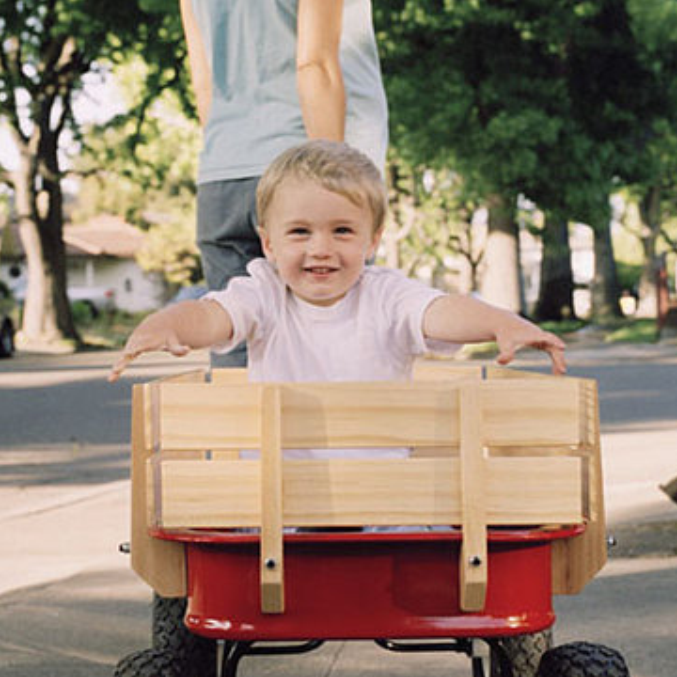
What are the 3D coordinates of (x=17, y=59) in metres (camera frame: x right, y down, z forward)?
(-6.85, -5.96, 35.05)

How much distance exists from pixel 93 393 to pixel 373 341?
1492cm

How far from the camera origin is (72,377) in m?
22.1

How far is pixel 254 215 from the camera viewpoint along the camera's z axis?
14.6ft

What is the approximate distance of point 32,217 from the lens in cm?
3605

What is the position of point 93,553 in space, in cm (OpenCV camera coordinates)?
(-110, 96, 744)

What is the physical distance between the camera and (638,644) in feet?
17.0

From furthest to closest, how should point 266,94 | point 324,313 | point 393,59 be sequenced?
point 393,59, point 266,94, point 324,313

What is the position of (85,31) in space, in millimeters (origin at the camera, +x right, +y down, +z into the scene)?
(-5261, -6394, 34126)

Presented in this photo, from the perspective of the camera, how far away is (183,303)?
3447 millimetres

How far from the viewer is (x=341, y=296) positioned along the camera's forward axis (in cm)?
370

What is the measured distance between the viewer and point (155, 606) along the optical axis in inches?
160

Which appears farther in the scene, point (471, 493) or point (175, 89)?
point (175, 89)

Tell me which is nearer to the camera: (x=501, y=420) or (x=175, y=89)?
(x=501, y=420)

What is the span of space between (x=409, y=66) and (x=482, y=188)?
8.40 feet

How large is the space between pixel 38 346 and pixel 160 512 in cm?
3313

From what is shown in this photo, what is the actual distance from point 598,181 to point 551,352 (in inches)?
1022

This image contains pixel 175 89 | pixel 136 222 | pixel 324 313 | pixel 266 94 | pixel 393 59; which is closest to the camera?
pixel 324 313

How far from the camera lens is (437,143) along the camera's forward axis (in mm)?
28947

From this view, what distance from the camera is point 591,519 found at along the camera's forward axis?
3.14 meters

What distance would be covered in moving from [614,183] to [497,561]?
29503 mm

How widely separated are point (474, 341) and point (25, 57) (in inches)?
1317

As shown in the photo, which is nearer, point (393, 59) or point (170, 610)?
point (170, 610)
